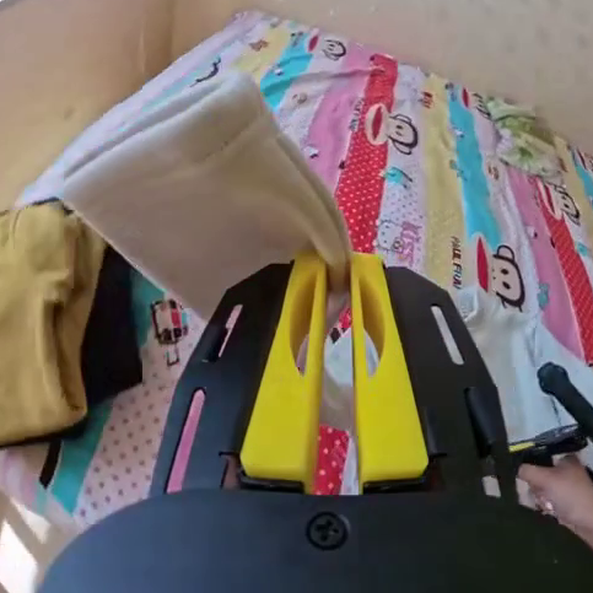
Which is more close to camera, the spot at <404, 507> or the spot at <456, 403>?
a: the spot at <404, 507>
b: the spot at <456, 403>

a

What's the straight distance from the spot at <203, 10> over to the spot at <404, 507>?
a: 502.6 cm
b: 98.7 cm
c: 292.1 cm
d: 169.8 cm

d

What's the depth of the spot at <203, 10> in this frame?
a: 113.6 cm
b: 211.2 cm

a

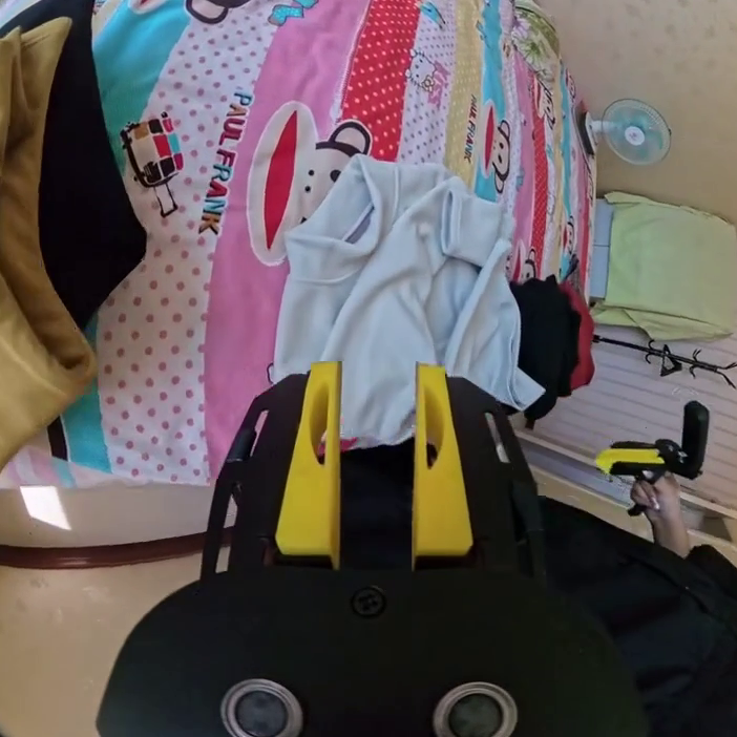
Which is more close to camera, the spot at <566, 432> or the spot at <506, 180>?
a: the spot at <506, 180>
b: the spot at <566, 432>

a

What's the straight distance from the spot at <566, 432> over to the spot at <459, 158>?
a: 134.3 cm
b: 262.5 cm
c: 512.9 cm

b

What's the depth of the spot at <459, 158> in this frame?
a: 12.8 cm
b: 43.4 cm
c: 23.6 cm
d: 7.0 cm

b

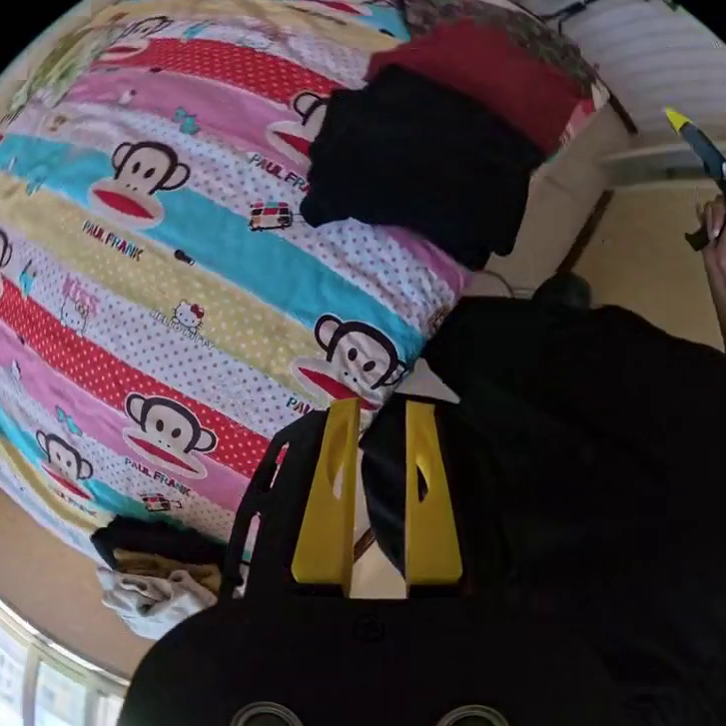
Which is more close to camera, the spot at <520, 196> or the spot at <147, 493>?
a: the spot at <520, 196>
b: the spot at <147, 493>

a

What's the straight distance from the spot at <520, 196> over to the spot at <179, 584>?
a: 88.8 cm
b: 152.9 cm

a

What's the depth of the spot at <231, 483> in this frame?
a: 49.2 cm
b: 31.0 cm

a

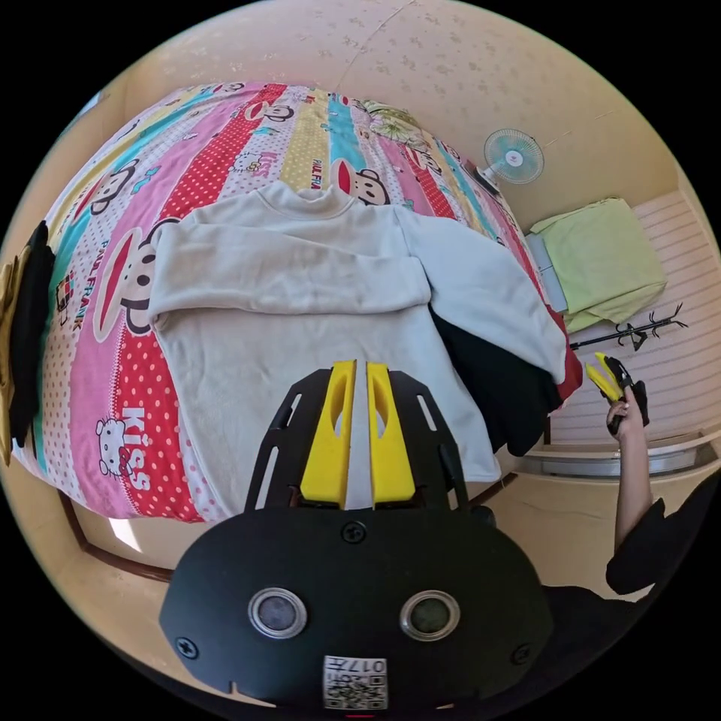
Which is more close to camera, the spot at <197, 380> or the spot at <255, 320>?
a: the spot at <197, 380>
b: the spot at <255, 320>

a

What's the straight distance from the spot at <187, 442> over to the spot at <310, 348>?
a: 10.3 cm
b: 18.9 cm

b

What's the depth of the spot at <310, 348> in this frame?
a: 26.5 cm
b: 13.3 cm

a

